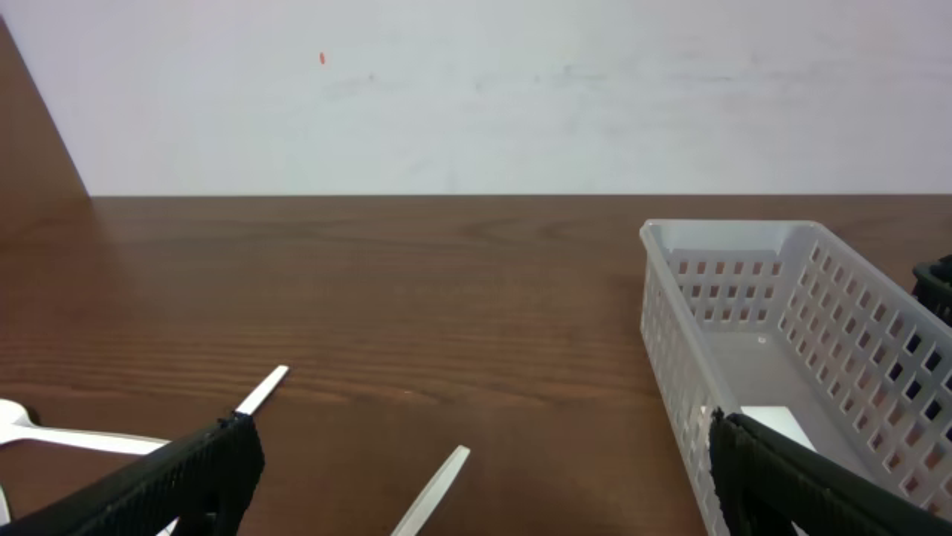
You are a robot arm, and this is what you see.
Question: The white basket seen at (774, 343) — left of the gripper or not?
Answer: no

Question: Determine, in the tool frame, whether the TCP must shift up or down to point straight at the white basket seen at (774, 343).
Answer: down

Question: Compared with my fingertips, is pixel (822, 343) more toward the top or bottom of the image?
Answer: top

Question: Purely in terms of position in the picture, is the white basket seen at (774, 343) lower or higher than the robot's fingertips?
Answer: higher

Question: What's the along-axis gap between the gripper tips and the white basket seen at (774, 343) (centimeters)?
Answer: 23.5 cm

